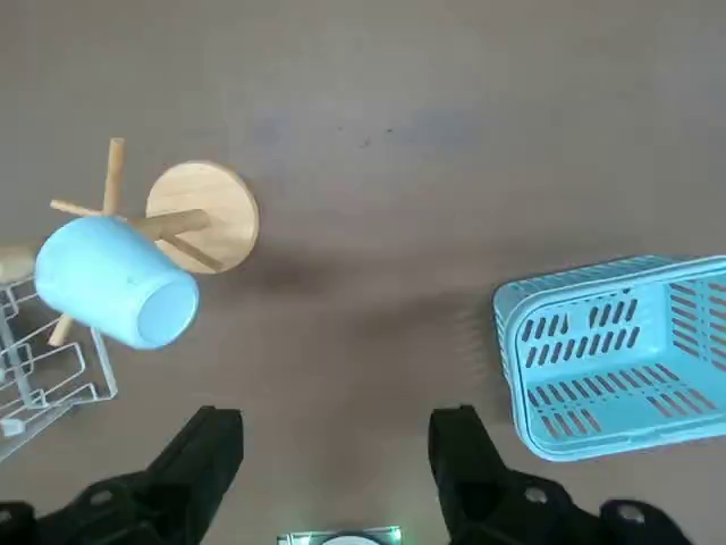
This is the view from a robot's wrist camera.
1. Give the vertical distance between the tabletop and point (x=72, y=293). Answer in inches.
13 in
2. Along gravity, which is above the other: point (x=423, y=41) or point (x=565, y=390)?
Point (x=565, y=390)
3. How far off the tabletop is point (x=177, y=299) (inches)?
12 in
